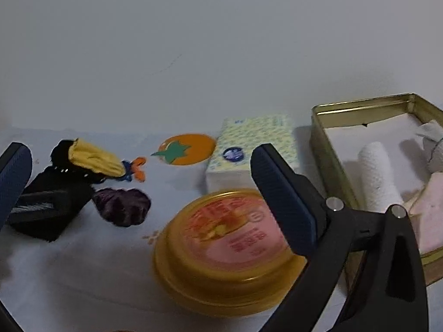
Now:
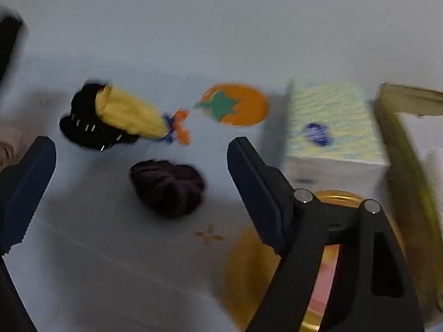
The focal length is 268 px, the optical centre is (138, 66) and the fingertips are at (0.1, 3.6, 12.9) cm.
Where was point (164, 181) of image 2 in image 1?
[113, 198]
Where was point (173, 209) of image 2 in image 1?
[122, 218]
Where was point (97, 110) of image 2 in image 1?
[69, 157]
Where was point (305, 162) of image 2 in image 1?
[222, 174]
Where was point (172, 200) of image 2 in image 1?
[120, 211]
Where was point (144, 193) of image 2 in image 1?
[102, 211]
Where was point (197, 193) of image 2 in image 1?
[142, 208]
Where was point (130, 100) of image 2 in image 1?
[94, 149]
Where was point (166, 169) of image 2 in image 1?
[118, 192]
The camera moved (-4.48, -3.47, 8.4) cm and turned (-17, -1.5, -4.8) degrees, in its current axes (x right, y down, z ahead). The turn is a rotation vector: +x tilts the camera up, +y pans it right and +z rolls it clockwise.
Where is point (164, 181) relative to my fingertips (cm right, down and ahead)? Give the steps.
In image 1: (113, 198)
Lens distortion: too large to triangulate
Depth ~ 19.3 cm
Right of the camera ~ 2.0 cm
Down from the camera ~ 8.8 cm
Offset = (right, down, depth) - fingertips = (2.0, 8.8, 19.3) - (0.1, 3.6, 12.9) = (1.9, 5.2, 6.4) cm
Is that point where the fingertips would close? no
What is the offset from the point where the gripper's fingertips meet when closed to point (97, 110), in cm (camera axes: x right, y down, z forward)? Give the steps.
In image 1: (69, 157)
Lens distortion: too large to triangulate
Depth ~ 26.3 cm
Right of the camera ~ -4.2 cm
Down from the camera ~ 4.4 cm
Offset = (right, down, depth) - fingertips = (-4.2, 4.4, 26.3) - (0.1, 3.6, 12.9) = (-4.3, 0.8, 13.4) cm
Is that point where the fingertips would close? no
